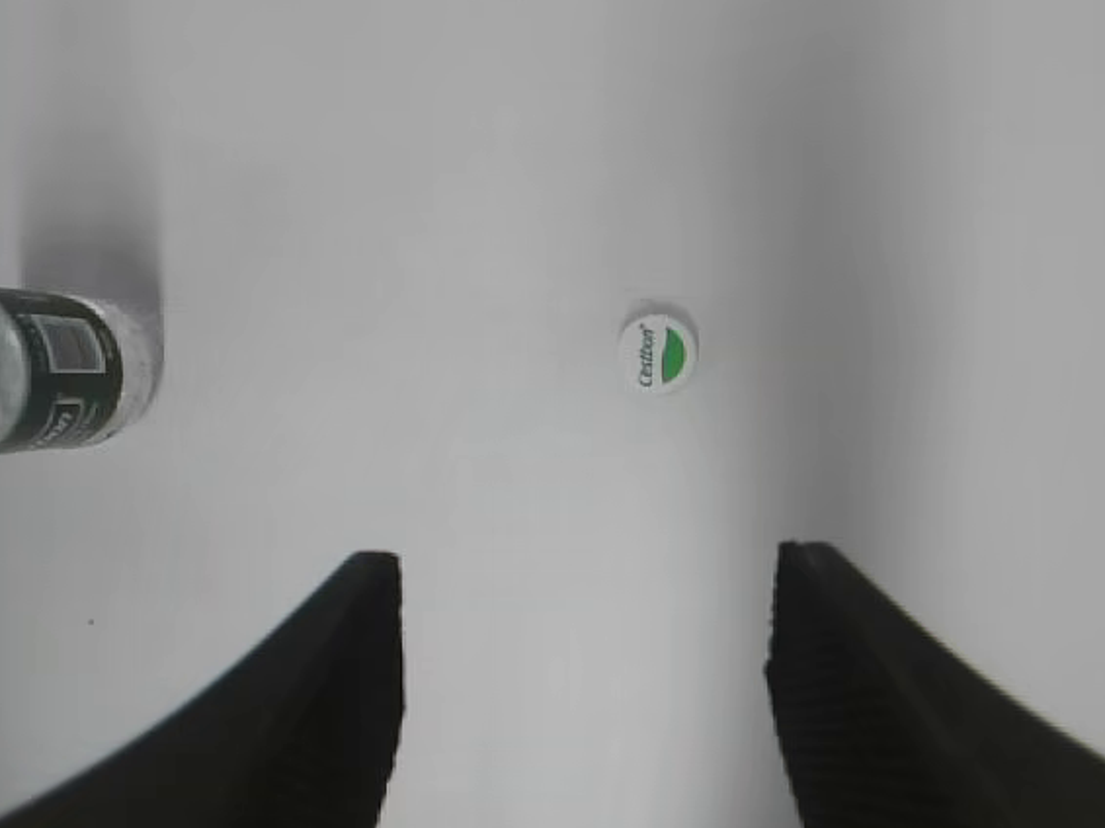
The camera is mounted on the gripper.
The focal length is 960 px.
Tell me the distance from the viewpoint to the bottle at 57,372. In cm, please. Approximately 32.9 cm.
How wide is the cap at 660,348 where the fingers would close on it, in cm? Probably around 3.0 cm.
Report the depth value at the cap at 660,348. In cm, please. Depth: 36.5 cm.
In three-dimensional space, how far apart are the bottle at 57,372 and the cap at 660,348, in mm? The distance is about 211 mm.
